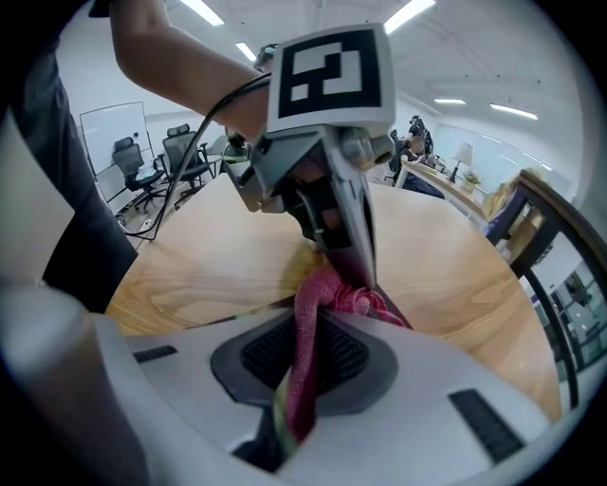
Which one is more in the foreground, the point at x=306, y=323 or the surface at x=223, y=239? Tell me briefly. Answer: The point at x=306, y=323 is closer.
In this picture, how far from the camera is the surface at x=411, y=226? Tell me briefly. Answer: I'd say 23.6 centimetres.
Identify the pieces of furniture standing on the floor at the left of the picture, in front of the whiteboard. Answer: They are dark office chairs.
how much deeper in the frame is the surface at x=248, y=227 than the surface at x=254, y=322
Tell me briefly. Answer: Roughly 11.5 centimetres farther from the camera.
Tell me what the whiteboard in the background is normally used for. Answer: It is normally used for writing and drawing with erasable markers.
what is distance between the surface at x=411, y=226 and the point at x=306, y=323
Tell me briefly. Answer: Looks like 25.8 centimetres.
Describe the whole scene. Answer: A gripper with a black-and-white square marker reaches down over a light wooden table, near a bundle of pinkish-red fabric-like material. A person's arm extends in from the upper left. Behind the table is a bright office-like room with chairs, a whiteboard and ceiling lights.
